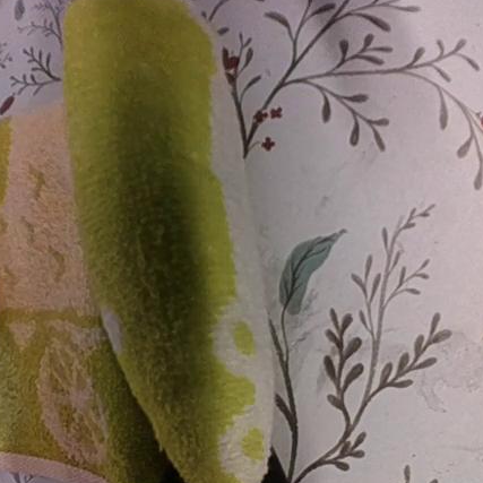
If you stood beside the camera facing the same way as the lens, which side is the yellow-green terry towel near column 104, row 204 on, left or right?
Left

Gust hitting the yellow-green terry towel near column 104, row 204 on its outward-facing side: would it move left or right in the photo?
Right

